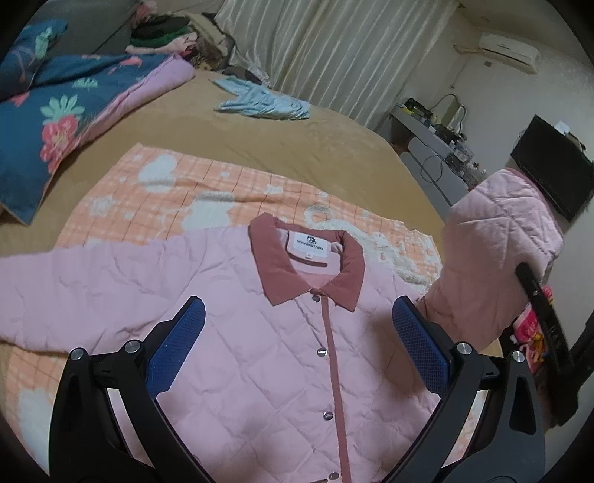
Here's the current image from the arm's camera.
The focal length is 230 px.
The camera's distance to the point at (431, 92) comes out to 211.3 cm.
Between the point at (111, 261) and the point at (186, 228), the one that comes first in depth is the point at (111, 261).
The distance between the lens and the point at (253, 127) is 76.1 cm.
The camera sees the point at (440, 239) at a depth of 77.3 cm.
From the viewpoint of this photo, the point at (363, 281) is 43.1 cm away.
